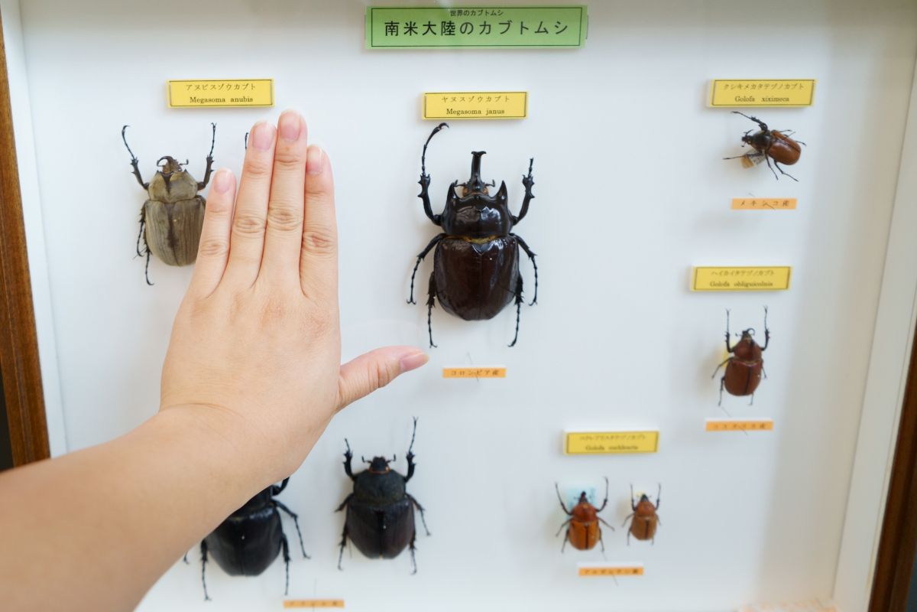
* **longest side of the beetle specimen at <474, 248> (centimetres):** 11.8
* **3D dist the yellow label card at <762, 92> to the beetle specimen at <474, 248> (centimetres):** 19.6
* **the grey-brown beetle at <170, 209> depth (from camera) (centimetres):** 40.8
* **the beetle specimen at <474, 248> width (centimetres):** 6.6
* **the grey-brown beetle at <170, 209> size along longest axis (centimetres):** 10.2
